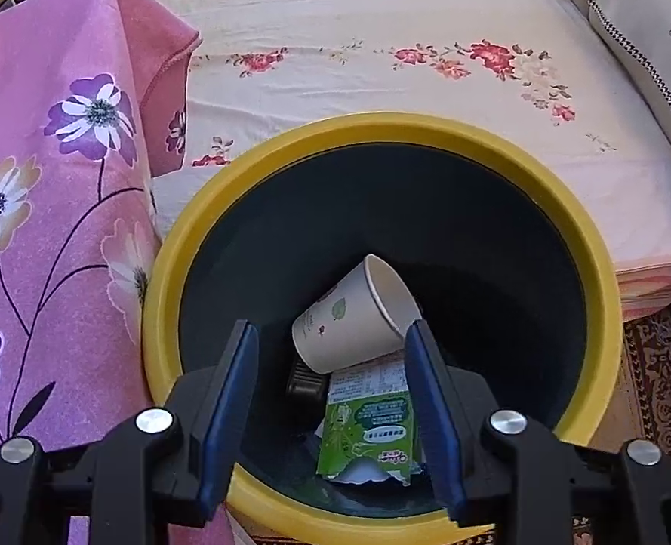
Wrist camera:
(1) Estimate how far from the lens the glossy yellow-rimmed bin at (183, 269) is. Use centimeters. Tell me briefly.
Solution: Approximately 23.6 centimeters.
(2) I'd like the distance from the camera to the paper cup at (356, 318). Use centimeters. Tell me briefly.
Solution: Approximately 33.3 centimeters.
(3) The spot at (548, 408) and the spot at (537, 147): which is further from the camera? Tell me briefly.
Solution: The spot at (537, 147), by depth.
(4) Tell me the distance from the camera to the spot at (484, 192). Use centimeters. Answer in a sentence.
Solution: That's 26.7 centimeters.
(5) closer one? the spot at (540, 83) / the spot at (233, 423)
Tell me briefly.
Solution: The spot at (233, 423), I think.
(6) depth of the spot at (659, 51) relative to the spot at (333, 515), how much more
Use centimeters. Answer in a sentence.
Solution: The spot at (659, 51) is 58.8 centimeters farther back.
